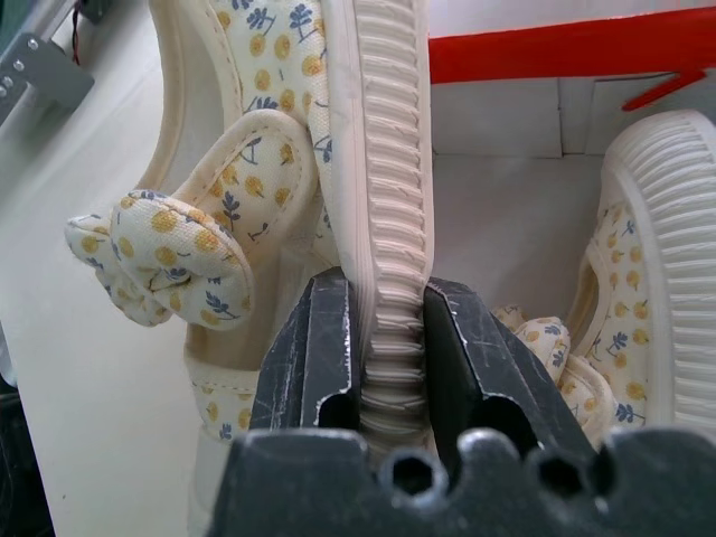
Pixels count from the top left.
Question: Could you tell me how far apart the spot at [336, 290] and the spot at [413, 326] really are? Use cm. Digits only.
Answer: 1.6

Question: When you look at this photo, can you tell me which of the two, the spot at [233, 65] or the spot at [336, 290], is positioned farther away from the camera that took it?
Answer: spot at [233, 65]

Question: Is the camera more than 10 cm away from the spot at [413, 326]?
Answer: No.

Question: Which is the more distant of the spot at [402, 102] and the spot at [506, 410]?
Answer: spot at [402, 102]

